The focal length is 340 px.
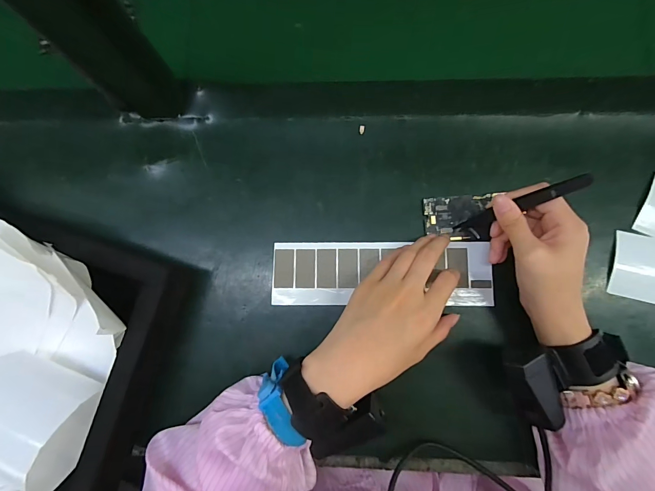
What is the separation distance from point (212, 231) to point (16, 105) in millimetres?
332

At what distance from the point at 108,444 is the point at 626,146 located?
1.838 ft

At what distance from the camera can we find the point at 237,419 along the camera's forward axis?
276 mm

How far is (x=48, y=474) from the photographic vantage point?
278 millimetres

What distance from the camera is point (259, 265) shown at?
1.165 feet

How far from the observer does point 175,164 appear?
37.4cm

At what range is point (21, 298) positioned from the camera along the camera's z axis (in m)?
0.34

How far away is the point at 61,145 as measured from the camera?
384 mm

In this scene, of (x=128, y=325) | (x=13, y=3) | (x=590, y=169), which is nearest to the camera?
(x=13, y=3)

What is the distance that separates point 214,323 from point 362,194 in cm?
20.4

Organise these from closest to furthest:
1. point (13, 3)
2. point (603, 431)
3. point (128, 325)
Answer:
point (13, 3)
point (603, 431)
point (128, 325)

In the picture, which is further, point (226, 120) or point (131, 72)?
point (226, 120)

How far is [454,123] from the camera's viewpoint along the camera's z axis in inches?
14.04

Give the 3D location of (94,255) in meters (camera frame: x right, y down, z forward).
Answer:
(-0.215, 0.009, 0.313)

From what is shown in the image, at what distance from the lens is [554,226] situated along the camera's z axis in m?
0.28

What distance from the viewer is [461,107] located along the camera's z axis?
0.36 m

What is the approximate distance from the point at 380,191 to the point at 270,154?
0.12 m

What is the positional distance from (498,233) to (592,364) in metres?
0.12

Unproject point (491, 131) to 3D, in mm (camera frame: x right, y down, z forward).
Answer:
(171, -119, 354)

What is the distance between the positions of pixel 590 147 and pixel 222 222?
38.7 cm

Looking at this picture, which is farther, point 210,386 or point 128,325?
point 210,386

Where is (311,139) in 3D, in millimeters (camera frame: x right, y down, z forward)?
(-17, -115, 367)

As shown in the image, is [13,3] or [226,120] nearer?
[13,3]
